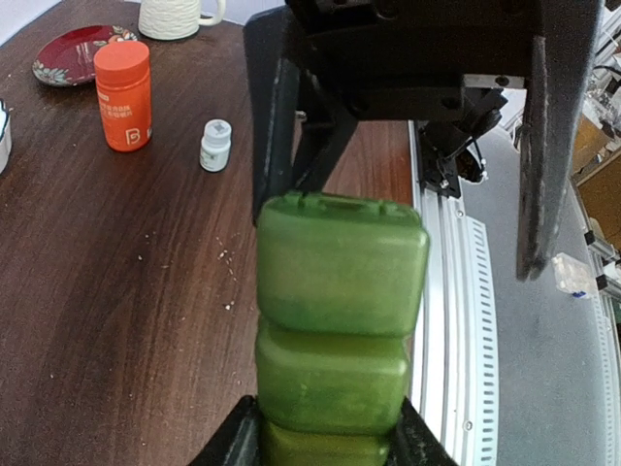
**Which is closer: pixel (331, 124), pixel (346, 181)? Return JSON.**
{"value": "pixel (331, 124)"}

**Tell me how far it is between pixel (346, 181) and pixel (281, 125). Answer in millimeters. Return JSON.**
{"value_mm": 294}

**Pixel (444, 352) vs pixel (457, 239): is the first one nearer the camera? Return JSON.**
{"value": true}

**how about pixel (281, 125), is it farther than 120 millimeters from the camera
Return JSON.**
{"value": false}

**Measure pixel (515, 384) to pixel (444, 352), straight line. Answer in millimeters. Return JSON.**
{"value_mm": 127}

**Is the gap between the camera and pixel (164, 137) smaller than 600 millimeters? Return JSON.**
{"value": true}

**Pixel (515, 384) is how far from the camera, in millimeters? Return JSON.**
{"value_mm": 333}

